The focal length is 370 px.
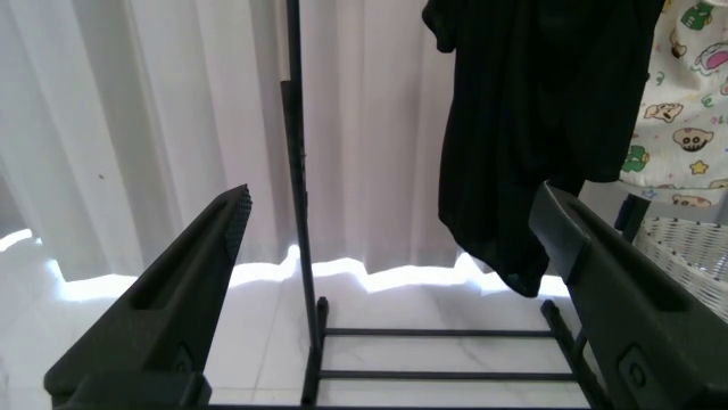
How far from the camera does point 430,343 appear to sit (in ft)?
3.385

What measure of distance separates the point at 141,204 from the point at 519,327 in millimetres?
1222

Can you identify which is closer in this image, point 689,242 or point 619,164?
point 619,164

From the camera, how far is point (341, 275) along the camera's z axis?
124.6cm

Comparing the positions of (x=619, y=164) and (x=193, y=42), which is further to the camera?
(x=193, y=42)

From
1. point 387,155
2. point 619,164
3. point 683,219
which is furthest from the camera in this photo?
point 387,155

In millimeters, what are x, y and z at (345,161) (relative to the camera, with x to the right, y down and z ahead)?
(-57, -142, 1174)

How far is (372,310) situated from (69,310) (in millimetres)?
899

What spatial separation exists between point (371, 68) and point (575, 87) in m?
0.570

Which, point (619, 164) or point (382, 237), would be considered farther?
point (382, 237)

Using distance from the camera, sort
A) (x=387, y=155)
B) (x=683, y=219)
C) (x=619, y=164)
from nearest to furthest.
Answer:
(x=619, y=164), (x=683, y=219), (x=387, y=155)

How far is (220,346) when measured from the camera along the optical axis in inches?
39.39

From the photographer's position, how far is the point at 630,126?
463mm

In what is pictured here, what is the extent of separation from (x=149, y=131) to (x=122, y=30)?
270 mm

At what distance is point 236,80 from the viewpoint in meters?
1.004

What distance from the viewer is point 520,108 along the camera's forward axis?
0.618m

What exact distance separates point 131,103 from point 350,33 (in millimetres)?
653

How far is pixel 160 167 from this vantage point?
1.132 metres

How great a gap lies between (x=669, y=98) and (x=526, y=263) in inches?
14.10

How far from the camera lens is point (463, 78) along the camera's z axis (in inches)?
27.41

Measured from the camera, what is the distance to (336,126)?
112.1 centimetres

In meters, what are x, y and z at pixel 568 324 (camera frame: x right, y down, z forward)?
(0.609, 0.351, 1.091)

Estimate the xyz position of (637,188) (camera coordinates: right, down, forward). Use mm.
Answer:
(498, -32, 665)
